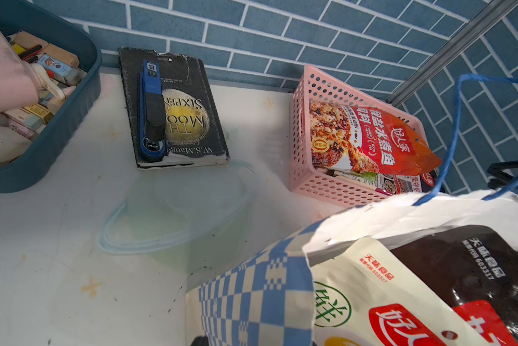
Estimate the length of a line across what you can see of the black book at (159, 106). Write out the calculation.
True size ~ 14.6 cm
Endpoints: (127, 112), (212, 98)
Apparent size = sqrt((212 - 127)**2 + (112 - 98)**2) = 86 px
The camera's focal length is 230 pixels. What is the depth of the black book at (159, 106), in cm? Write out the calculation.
Depth = focal length * true size / apparent size = 230 * 14.6 / 86 = 39.0 cm
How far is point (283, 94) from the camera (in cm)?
54.7
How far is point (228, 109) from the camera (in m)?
0.462
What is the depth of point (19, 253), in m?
0.266
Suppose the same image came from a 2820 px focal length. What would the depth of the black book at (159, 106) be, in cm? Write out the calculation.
Depth = focal length * true size / apparent size = 2820 * 14.6 / 86 = 478.7 cm
